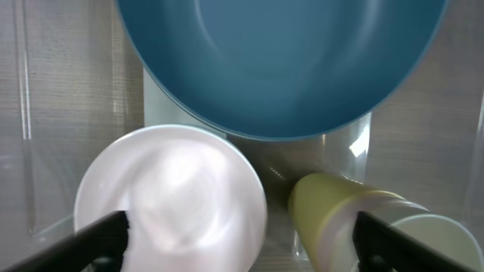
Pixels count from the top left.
**Question:** aim check on the blue bowl located at x=276, y=67, tolerance 1 inch
(yes/no)
**Answer:** No.

**Question:** Measured only along the gripper's pointing direction, how far away from the fingertips is the blue bowl located at x=276, y=67, in inches? A rough figure will do. Don't use digits.
**Answer:** Six inches.

